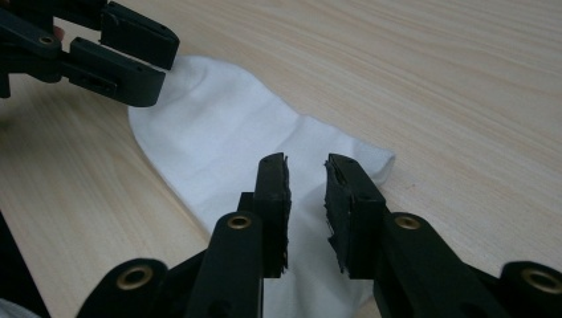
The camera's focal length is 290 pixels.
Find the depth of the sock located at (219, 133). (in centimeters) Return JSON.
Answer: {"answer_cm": 17.4}
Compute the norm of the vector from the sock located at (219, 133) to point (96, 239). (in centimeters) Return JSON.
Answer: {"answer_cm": 8.8}
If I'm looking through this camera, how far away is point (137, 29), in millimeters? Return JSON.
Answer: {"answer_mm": 160}
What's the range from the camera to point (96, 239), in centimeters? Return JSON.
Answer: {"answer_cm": 15.4}
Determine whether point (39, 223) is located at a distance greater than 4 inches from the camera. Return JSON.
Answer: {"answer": true}
